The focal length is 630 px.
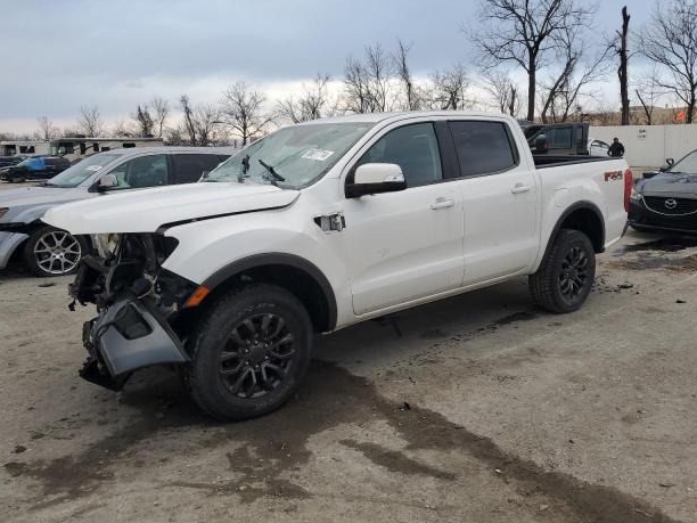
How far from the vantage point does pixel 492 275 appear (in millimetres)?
5111

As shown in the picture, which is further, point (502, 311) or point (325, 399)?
point (502, 311)

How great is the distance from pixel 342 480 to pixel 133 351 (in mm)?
1292

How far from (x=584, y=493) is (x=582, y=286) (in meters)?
3.37

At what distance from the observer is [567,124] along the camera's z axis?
18.4 meters

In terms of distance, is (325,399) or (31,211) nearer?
(325,399)

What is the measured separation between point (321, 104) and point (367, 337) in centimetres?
4151

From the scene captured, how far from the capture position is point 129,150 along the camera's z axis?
28.7 ft

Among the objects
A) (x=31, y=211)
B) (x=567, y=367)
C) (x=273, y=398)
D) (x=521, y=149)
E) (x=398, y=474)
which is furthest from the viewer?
(x=31, y=211)

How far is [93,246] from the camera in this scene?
4403mm

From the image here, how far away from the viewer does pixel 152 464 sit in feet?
11.1

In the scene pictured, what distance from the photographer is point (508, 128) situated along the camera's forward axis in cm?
543

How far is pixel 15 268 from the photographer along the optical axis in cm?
886

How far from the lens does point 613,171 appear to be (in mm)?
6154

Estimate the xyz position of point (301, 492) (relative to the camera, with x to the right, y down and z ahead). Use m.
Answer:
(-0.23, 1.12, 3.05)

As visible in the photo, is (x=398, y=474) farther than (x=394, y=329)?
No

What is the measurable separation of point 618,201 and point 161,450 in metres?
4.94

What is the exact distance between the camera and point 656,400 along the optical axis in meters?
3.98

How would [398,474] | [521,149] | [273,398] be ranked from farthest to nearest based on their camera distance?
[521,149] → [273,398] → [398,474]

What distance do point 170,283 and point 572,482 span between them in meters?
2.38

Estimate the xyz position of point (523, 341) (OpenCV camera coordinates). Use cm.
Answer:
(145, 66, 520)

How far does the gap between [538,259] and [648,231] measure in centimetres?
573

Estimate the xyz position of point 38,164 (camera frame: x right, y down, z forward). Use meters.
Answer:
(-16.88, -5.27, 34.28)
